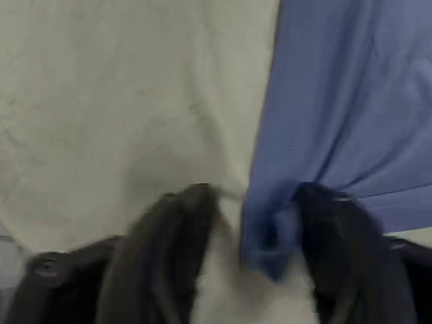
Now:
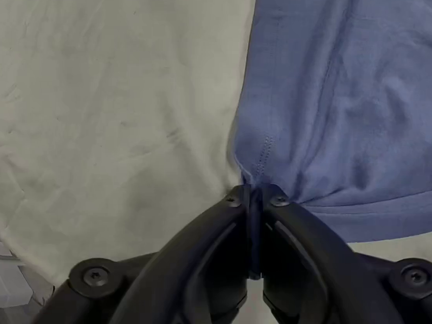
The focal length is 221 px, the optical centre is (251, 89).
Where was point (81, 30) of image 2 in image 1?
[94, 1]
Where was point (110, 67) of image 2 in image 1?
[125, 38]
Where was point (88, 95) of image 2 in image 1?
[99, 68]
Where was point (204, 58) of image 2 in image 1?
[230, 30]
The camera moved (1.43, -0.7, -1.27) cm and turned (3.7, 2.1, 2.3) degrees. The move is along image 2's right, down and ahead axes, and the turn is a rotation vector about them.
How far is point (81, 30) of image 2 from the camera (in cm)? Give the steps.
In image 1: (94, 1)
Lens distortion: too large to triangulate
Estimated depth ≈ 17.7 cm
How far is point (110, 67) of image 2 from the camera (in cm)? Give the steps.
In image 1: (125, 38)
Lens distortion: too large to triangulate
Estimated depth ≈ 15.8 cm
